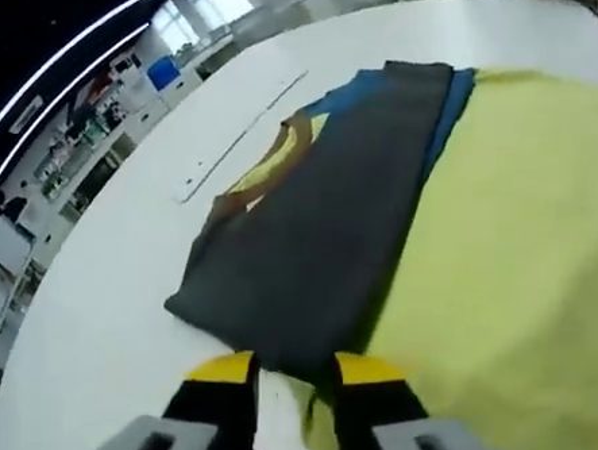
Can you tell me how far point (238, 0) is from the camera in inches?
152.27

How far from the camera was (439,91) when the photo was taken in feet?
0.735

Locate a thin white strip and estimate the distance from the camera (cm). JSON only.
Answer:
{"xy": [238, 141], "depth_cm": 36.9}

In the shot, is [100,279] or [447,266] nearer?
[447,266]

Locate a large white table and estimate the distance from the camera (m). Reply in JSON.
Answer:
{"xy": [116, 323], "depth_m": 0.252}

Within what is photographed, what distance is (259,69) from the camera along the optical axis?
60.8cm

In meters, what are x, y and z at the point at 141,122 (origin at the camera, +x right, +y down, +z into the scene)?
(-1.233, -0.821, 1.886)

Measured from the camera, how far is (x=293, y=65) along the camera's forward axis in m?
0.497

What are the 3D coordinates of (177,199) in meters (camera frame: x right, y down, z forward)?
(-0.160, -0.035, 0.350)

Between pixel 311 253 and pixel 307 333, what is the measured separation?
0.175 feet

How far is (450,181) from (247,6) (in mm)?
5474

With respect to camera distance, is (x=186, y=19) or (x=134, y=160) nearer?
(x=134, y=160)

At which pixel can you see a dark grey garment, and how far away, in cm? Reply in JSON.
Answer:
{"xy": [319, 215], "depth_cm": 20.0}

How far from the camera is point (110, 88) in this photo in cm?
443.0

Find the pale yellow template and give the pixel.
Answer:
(548, 283)

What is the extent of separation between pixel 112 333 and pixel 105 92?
631.6 cm

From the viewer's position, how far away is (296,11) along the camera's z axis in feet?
10.199

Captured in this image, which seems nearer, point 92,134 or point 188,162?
point 188,162

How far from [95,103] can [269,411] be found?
6.438 m

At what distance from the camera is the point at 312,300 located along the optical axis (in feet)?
0.522

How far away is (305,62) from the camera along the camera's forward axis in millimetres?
475
